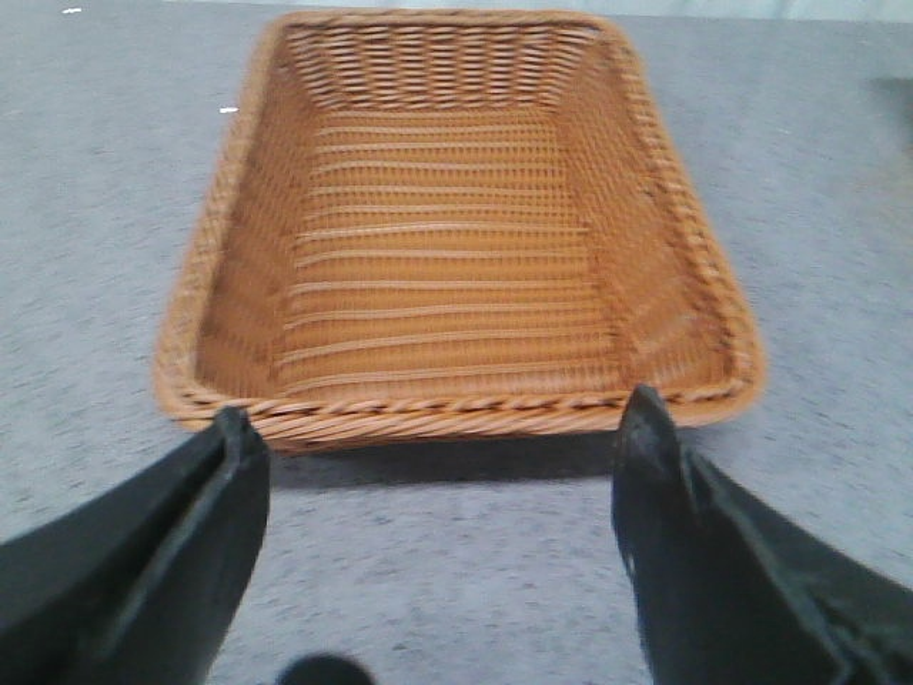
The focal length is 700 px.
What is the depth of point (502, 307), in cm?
36.9
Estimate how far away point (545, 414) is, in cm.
26.1
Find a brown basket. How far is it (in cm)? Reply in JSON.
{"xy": [454, 241], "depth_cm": 40.4}
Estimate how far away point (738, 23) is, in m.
0.664
